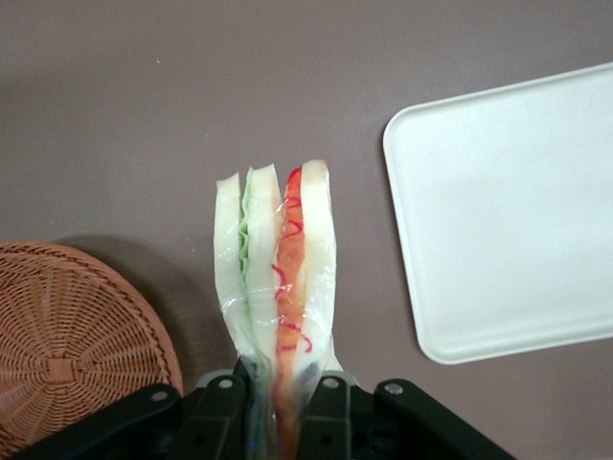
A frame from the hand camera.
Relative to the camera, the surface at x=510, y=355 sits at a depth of 0.39 metres.
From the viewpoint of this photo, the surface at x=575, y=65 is 0.36 metres away.
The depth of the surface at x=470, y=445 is 0.09 metres.
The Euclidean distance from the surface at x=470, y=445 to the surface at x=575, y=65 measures 0.41 metres.
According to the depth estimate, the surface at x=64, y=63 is 0.38 metres from the camera.
